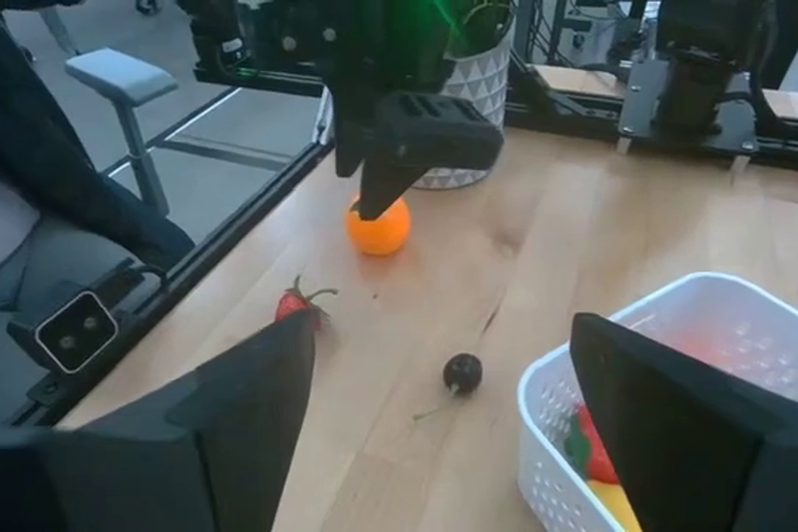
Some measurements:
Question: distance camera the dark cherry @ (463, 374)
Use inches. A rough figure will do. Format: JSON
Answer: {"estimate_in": 12}

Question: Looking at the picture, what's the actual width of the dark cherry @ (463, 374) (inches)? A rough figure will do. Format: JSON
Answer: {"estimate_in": 1}

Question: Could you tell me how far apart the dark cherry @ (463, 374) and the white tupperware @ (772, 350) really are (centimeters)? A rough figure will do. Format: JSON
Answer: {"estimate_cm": 16}

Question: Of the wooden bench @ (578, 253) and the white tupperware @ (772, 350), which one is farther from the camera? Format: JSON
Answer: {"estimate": "wooden bench"}

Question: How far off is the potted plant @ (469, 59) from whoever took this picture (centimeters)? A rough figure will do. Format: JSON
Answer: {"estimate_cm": 39}

